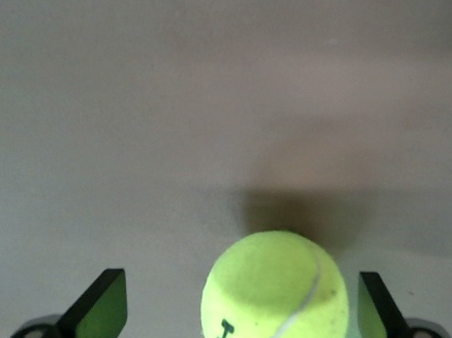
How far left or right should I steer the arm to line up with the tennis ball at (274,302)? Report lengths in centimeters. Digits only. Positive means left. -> -1.2
